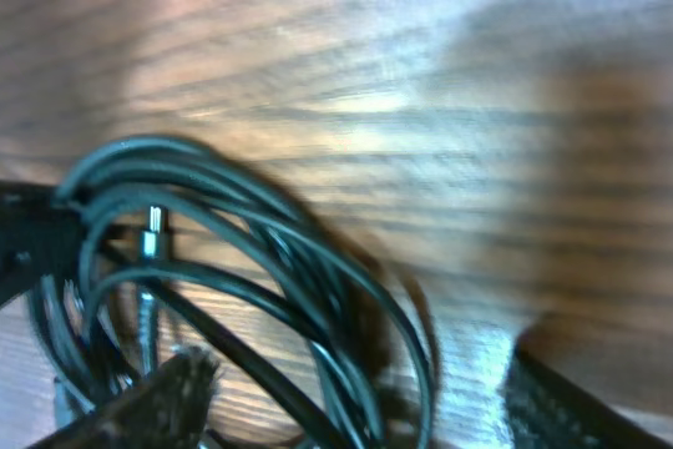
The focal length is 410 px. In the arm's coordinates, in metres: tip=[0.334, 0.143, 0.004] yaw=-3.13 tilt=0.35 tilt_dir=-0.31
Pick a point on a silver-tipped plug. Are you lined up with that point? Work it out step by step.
Silver-tipped plug: pixel (152, 233)
Going straight down, the gripper lands at: (383, 336)
Offset right in the picture: about -0.071 m
Offset up in the picture: about 0.023 m
Picture right, in the arm's axes = (cos(yaw), sin(yaw)) = (cos(-3.13), sin(-3.13)) = (-1.000, -0.012)
Picture up, in the arm's axes = (-sin(yaw), cos(yaw)) = (0.012, -1.000)
Move = offset right * picture right + offset up * picture up = -0.071 * (-1.000, -0.012) + 0.023 * (0.012, -1.000) = (0.071, -0.022) m
New position = tip + move = (0.334, 0.143) + (0.071, -0.022) = (0.405, 0.121) m
Length of the move = sqrt(0.071^2 + (-0.022)^2) = 0.074 m
Lined up (within 0.02 m)? 0.074 >= 0.02, so no
